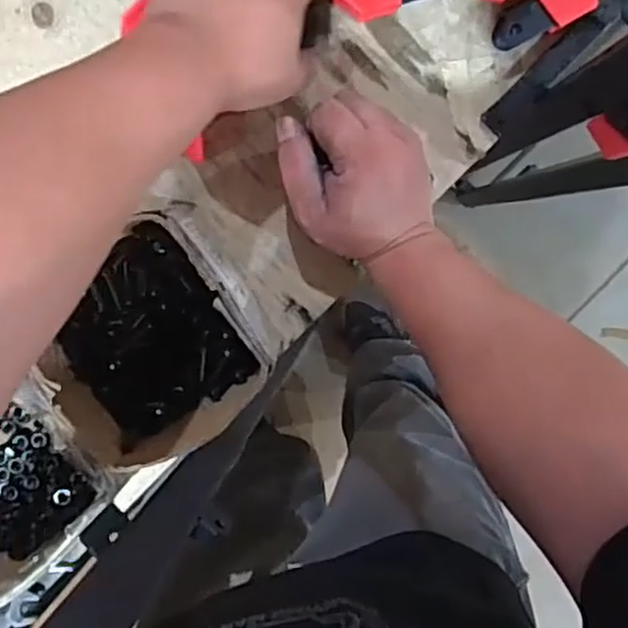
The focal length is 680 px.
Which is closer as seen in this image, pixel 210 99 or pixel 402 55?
pixel 210 99

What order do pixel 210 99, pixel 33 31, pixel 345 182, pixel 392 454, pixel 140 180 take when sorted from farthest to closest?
1. pixel 392 454
2. pixel 33 31
3. pixel 345 182
4. pixel 210 99
5. pixel 140 180

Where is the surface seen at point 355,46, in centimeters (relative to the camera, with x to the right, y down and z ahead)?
(3.1, -19.9, 48.8)

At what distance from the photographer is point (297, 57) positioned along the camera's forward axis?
417mm

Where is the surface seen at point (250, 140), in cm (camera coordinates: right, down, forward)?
(-4.8, -13.2, 50.2)

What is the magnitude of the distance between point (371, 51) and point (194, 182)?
165mm

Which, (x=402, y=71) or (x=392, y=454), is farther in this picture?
(x=392, y=454)

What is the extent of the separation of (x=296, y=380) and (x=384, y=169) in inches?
37.56

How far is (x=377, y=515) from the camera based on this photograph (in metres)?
0.73

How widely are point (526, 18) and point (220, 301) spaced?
11.65 inches

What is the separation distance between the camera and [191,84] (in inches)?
13.85

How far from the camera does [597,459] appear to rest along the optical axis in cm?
33.9

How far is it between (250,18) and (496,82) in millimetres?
212

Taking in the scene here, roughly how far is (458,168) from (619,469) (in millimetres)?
260

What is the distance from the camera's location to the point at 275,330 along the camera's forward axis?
0.53 meters

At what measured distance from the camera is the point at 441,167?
1.683 ft

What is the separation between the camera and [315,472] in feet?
3.82

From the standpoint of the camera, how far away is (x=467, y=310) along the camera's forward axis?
1.363 ft

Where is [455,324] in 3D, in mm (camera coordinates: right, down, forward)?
(86, 5, 413)

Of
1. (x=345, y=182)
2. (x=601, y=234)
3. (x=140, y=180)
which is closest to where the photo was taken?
(x=140, y=180)

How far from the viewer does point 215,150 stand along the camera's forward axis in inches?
19.69

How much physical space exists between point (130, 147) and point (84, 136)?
1.04 inches

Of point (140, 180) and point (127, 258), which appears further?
point (127, 258)
